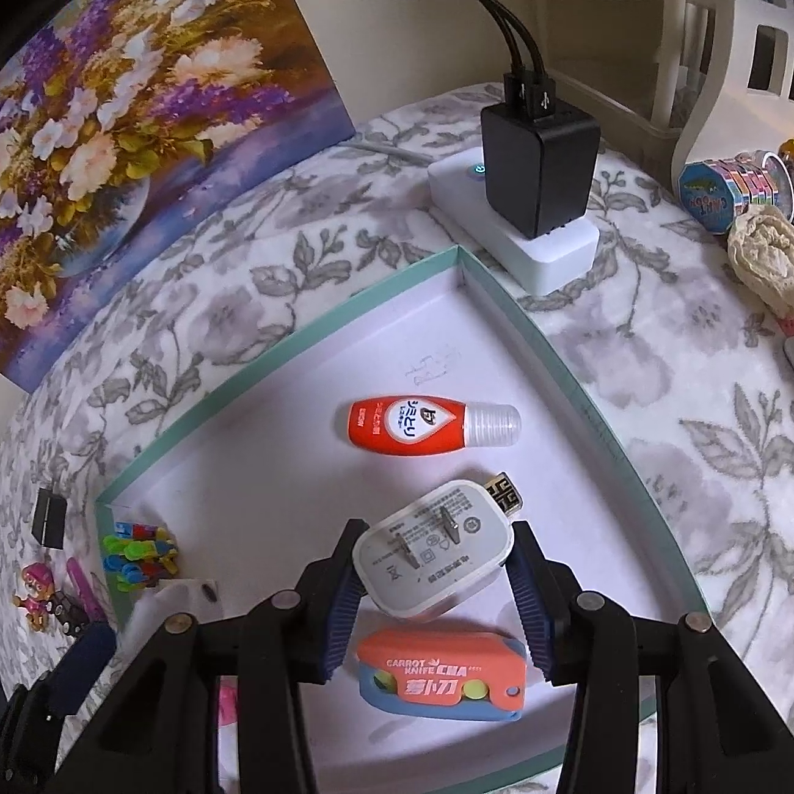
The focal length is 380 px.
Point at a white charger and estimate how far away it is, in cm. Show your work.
Pixel: (432, 561)
Endpoints: (366, 592), (504, 511)
Size in the image = √((504 - 366)² + (592 - 511)²) = 160 px
True size ≈ 4.4 cm
Distance from the camera = focal length · true size / size in the image = 380 · 4.4 / 160 = 10.5 cm
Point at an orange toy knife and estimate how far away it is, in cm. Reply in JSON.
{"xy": [441, 672], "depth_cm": 12.5}
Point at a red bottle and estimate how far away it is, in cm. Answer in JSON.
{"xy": [426, 426], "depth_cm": 15.7}
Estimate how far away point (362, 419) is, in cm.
16.3
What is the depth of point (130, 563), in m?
0.150
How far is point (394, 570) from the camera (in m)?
0.096
